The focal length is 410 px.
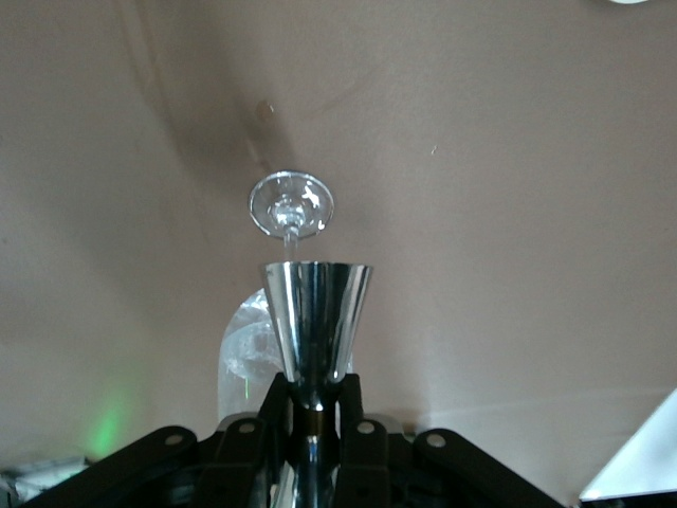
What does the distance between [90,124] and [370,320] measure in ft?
1.037

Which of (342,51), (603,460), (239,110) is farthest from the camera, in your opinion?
(603,460)

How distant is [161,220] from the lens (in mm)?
339

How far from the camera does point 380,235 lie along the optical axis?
1.208ft

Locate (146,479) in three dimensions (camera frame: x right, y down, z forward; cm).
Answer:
(-4.7, 5.3, 9.8)

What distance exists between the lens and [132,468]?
98 mm

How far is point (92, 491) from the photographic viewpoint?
90mm

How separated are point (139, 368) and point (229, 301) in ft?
0.592

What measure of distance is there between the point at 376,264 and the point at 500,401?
390 millimetres

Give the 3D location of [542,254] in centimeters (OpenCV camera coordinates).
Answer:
(19.6, -0.4, 40.0)

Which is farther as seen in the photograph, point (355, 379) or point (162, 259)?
point (162, 259)

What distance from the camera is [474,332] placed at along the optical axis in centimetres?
49.2

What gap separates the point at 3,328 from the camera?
0.425 metres

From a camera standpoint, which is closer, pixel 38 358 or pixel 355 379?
pixel 355 379

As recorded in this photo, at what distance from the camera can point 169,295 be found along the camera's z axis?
0.407m

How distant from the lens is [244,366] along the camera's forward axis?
230 mm

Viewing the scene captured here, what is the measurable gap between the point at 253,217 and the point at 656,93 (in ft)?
1.023
